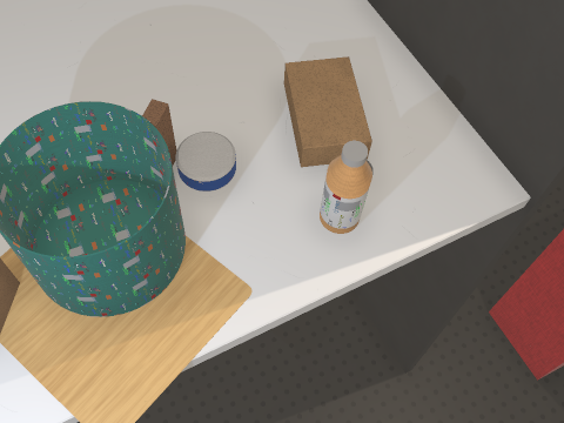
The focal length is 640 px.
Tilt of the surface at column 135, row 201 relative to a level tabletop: 0 degrees
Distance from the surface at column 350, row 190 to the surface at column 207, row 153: 22.6 centimetres
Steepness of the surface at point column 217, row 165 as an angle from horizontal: 0 degrees
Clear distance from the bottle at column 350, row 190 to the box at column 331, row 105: 5.8 centimetres
